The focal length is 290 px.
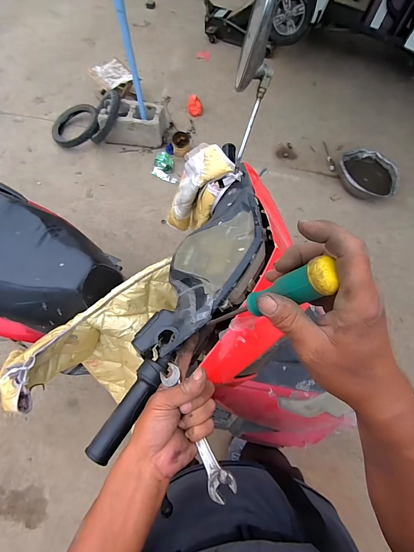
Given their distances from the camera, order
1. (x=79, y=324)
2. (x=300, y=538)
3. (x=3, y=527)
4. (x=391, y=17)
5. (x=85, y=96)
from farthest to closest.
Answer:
(x=85, y=96) → (x=391, y=17) → (x=3, y=527) → (x=79, y=324) → (x=300, y=538)

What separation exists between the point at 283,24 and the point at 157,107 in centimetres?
79.4

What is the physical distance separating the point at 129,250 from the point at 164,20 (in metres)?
1.571

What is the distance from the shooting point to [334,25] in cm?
167.9

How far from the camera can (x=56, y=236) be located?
0.813m

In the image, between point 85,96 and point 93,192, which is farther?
point 85,96

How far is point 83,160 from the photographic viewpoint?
1.571 meters

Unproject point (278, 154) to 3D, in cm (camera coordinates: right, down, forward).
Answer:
(38.4, -64.9, 155.3)

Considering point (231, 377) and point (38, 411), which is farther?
point (38, 411)

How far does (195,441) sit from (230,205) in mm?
373

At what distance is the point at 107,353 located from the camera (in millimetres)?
879

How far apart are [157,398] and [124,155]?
1550mm

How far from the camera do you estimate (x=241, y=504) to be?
0.358m

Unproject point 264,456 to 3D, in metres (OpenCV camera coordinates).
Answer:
(0.138, 0.433, 0.697)

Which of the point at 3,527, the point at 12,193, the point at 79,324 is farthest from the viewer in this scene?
the point at 3,527

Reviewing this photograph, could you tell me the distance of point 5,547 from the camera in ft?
3.333

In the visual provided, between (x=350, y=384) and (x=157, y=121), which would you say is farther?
(x=157, y=121)

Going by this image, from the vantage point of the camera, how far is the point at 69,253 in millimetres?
793

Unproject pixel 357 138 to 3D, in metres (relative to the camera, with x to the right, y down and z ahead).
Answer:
(0.813, -0.744, 1.566)

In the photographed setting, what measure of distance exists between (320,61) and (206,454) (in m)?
2.257

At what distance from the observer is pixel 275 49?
1.667m

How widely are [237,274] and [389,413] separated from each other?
23.8cm

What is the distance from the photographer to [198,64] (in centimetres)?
188.2
